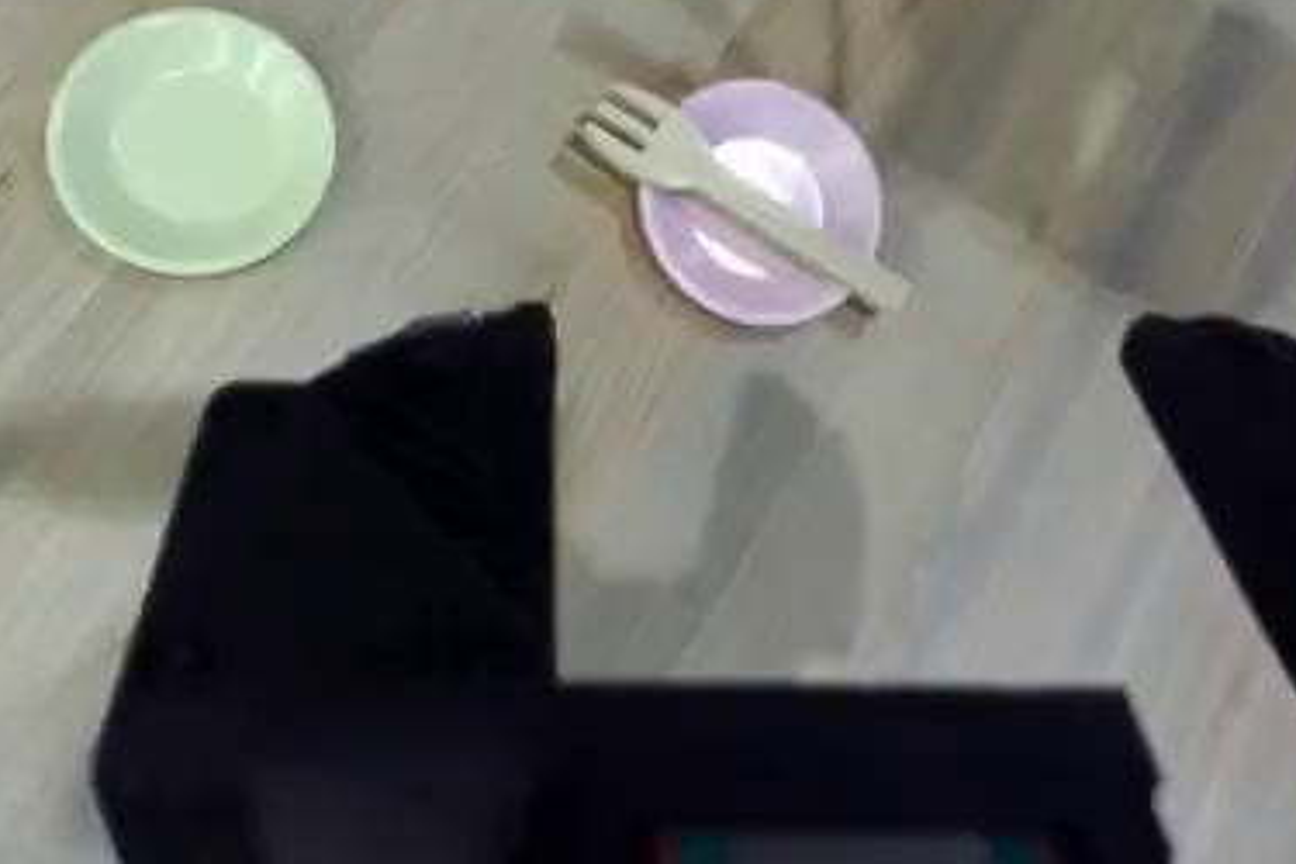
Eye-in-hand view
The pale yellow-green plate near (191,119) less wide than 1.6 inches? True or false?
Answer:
false
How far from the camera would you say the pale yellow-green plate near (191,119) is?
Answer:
14.4 inches
